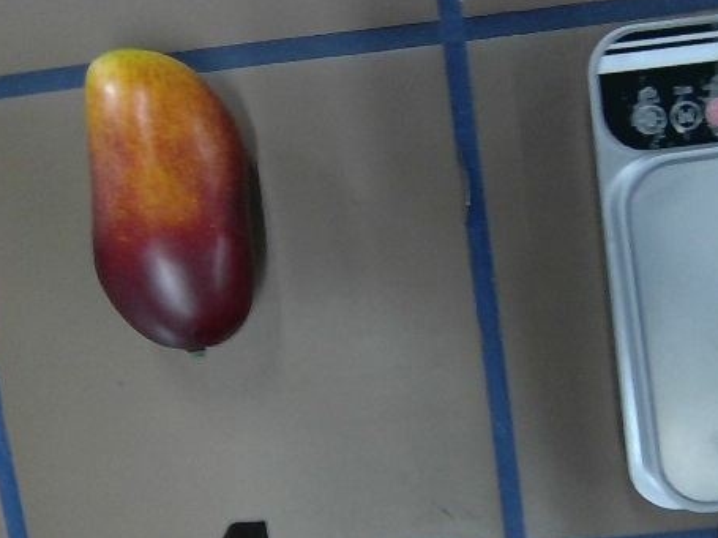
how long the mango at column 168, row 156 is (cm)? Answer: close to 11.9 cm
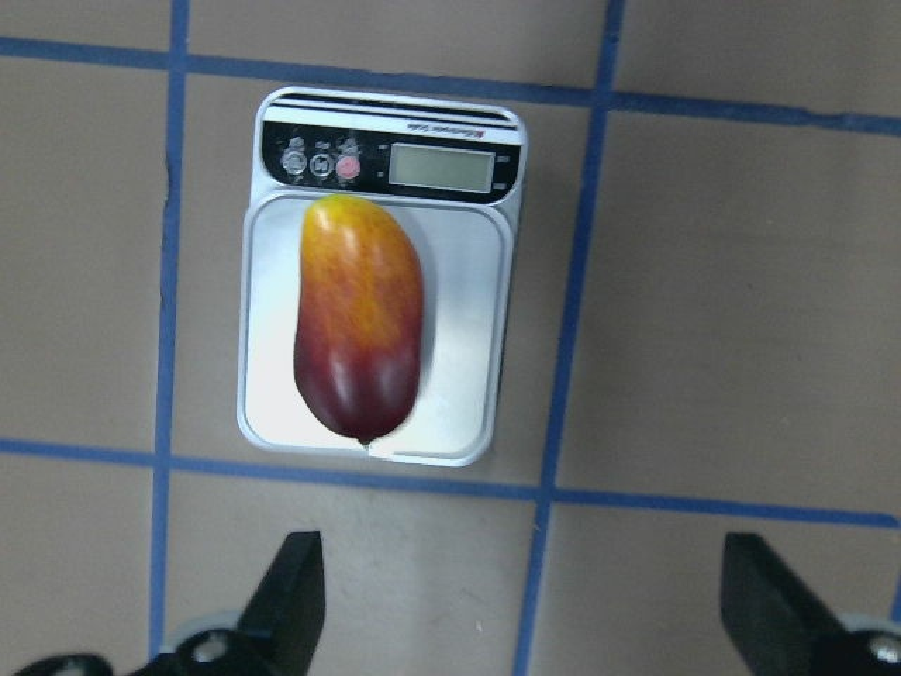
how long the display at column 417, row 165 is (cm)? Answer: close to 5.4 cm
